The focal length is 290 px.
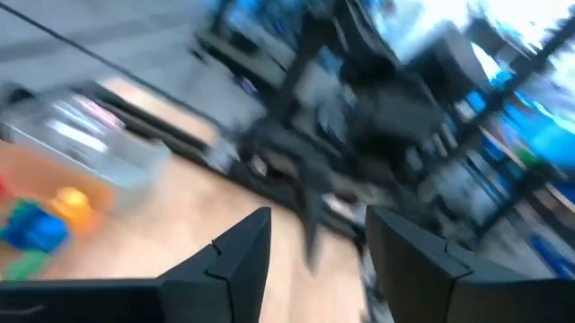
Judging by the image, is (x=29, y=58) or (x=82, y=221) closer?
(x=82, y=221)

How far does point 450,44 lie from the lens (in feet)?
0.79

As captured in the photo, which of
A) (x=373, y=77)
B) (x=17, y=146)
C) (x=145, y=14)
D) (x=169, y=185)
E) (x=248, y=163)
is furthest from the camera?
(x=145, y=14)

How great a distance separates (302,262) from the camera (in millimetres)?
605

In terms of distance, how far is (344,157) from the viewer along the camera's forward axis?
0.25m

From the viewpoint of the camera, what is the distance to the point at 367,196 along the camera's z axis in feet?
0.83

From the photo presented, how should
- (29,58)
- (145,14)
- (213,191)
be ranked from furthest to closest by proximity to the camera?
(145,14)
(29,58)
(213,191)

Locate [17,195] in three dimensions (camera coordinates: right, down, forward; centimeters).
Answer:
(-38.8, 4.3, 41.1)

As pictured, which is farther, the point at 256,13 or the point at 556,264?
the point at 556,264

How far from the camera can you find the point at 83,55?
2236mm

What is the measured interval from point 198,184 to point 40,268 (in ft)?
1.01

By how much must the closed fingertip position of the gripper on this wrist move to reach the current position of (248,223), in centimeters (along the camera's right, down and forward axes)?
(-2.3, -0.1, -2.1)

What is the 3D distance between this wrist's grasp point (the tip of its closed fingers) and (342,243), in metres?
0.65

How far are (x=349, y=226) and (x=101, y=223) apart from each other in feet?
1.82

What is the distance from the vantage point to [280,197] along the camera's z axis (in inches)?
27.48

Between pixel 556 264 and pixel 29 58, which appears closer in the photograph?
pixel 29 58

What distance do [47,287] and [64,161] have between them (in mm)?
468

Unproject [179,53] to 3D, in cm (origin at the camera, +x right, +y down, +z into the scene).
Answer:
(-119.8, -120.9, 313.6)

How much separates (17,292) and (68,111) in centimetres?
53.5

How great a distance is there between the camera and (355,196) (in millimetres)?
255

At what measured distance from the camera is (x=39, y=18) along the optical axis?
2304mm

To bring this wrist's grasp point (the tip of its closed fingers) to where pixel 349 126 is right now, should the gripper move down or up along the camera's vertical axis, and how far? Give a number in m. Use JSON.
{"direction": "up", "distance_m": 0.055}

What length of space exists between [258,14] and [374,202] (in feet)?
3.19

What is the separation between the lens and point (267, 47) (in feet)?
3.34

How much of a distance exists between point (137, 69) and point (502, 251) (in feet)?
14.48

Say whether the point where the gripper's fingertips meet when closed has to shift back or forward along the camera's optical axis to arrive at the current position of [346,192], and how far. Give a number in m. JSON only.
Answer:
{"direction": "forward", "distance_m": 0.145}

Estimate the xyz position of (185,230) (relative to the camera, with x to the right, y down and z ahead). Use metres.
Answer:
(-0.185, 0.116, 0.516)
